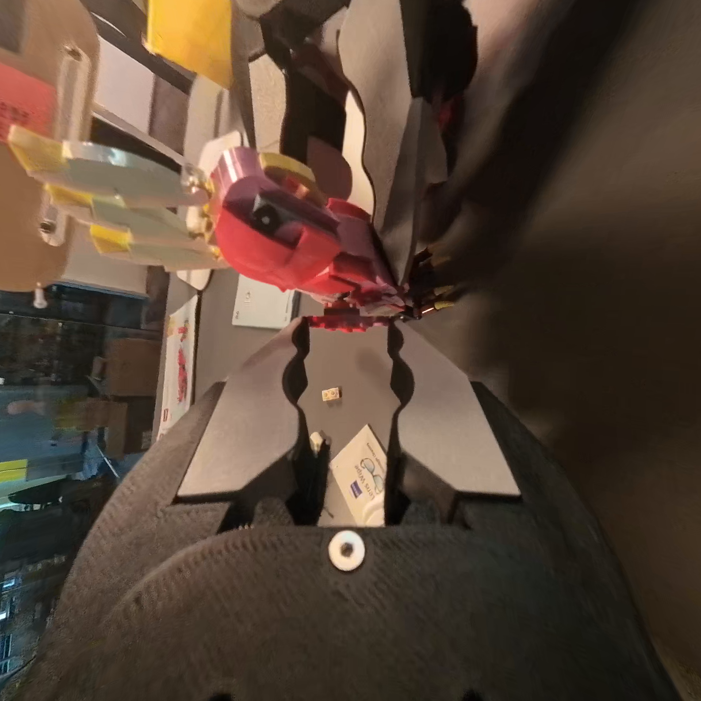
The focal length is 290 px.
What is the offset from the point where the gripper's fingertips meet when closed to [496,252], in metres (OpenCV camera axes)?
(0.078, -0.037, 0.005)

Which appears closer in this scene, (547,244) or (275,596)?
(275,596)

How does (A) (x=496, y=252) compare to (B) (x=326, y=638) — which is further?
(A) (x=496, y=252)

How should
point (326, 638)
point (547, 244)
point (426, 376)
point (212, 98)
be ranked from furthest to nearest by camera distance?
1. point (212, 98)
2. point (547, 244)
3. point (426, 376)
4. point (326, 638)

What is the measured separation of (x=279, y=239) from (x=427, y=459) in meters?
0.082

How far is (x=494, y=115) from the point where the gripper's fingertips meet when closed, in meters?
0.143

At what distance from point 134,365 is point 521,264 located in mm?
2914

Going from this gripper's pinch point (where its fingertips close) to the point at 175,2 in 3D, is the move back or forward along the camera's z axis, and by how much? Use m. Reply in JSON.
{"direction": "forward", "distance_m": 0.185}

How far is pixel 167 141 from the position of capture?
11.045 feet

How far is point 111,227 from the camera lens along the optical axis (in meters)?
0.089

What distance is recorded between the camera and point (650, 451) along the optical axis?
112 mm

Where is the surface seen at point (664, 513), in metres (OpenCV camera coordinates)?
(0.115, 0.060, 0.108)

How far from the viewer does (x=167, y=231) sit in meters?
0.095

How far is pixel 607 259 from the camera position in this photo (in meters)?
0.126

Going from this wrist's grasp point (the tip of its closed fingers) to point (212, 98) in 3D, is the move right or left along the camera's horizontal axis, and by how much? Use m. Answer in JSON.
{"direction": "left", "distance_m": 0.237}

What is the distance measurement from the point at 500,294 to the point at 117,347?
292.2 cm

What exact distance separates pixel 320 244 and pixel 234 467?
2.97 inches

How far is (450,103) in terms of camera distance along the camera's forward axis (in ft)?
0.587

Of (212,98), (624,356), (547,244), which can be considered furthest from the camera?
(212,98)

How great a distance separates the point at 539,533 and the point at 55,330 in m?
4.992

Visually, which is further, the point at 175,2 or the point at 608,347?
the point at 175,2

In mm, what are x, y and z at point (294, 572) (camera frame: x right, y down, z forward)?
(-9, 36, 47)

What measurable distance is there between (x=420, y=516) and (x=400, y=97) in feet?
0.417

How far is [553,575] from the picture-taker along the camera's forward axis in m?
0.051

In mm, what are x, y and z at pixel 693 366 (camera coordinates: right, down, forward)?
(124, 6, 106)

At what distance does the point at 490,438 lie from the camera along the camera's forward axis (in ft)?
0.247

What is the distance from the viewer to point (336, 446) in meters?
0.223
